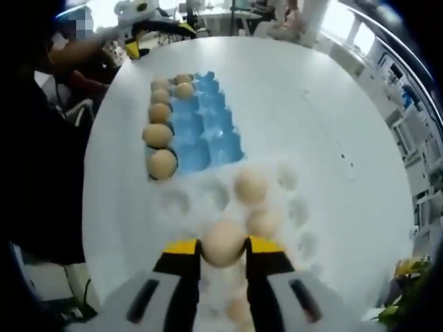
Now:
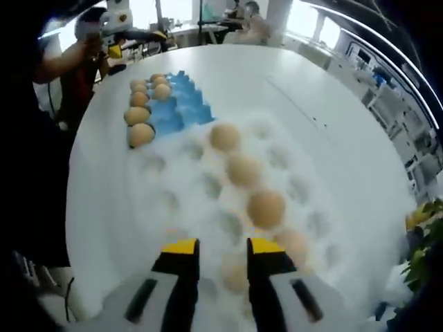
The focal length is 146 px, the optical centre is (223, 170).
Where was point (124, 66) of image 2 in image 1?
[146, 50]
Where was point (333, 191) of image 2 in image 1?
[337, 240]
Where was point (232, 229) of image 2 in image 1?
[241, 274]
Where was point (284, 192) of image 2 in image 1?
[293, 247]
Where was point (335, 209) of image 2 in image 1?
[332, 257]
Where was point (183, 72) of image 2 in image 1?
[212, 74]
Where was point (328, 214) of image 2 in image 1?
[324, 261]
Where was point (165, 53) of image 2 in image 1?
[193, 41]
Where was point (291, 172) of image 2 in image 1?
[306, 225]
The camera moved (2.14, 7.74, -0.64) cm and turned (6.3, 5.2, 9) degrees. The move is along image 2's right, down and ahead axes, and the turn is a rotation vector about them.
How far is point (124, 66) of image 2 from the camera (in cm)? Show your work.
Match in image 1: (146, 50)
Lens distortion: too large to triangulate
Estimated depth ~ 42.2 cm
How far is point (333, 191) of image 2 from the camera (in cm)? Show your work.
Match in image 1: (337, 240)
Lens distortion: too large to triangulate
Estimated depth ~ 19.0 cm
